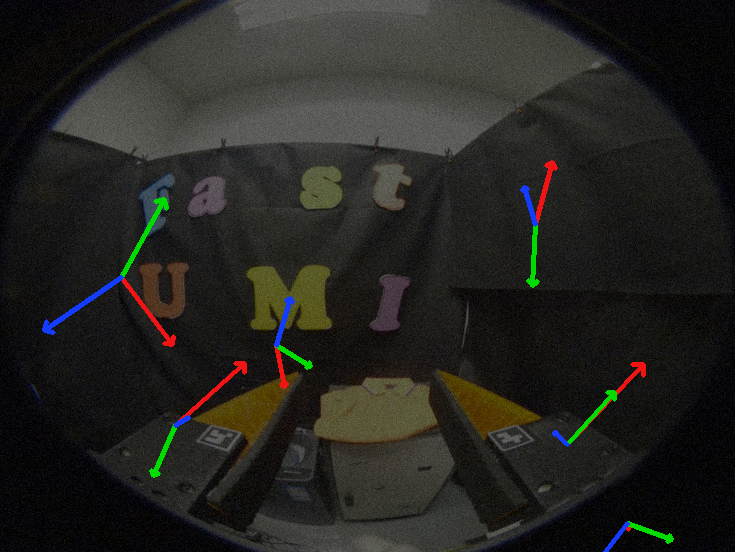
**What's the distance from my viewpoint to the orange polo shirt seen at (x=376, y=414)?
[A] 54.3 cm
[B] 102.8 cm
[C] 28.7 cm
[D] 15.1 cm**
A

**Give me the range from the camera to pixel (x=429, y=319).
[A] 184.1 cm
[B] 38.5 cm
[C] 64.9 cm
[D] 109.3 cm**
D

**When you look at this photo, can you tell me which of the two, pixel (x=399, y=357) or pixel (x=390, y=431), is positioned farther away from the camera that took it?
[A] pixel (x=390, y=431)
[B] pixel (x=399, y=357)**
B

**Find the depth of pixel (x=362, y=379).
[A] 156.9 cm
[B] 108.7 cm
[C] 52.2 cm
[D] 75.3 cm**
B

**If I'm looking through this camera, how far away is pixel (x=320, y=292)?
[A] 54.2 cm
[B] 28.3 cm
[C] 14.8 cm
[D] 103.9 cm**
D

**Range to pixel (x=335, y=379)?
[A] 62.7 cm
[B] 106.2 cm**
B

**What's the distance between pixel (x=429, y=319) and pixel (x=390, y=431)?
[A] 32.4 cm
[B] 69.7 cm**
B

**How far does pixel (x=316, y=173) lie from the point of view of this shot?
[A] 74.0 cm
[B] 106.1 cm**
B

